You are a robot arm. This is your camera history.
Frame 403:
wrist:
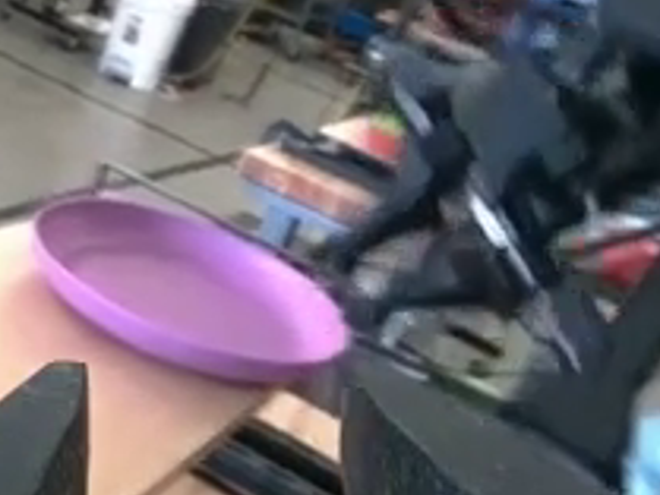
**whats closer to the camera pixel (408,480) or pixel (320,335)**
pixel (408,480)

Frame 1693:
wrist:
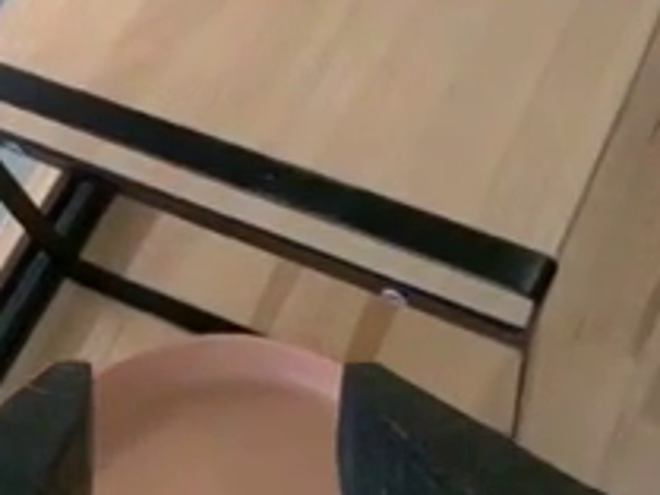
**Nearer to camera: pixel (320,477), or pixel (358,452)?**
pixel (358,452)

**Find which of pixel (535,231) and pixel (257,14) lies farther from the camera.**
pixel (257,14)

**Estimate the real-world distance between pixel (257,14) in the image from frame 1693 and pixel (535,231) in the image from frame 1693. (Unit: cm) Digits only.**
11.1

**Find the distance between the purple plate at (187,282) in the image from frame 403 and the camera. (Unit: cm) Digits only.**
65.0

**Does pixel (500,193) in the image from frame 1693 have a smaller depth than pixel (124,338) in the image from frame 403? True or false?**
True

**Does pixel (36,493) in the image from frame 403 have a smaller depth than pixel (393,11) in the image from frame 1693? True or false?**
True

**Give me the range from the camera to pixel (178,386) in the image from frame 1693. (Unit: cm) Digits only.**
41.5

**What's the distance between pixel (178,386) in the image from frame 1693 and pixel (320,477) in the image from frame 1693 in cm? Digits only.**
6.7

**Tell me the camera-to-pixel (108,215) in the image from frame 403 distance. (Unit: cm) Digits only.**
65.2

